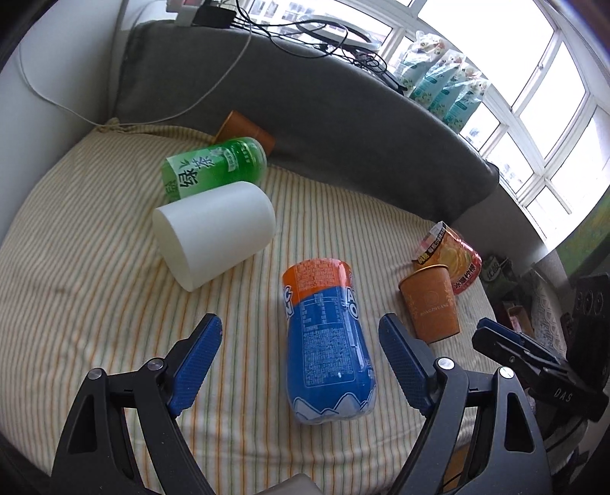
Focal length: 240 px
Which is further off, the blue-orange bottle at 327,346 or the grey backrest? The grey backrest.
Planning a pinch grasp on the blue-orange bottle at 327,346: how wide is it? 5.5 centimeters.
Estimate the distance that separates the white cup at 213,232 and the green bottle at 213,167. 9.6 centimeters.
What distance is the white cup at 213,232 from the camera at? 16.3 centimeters.
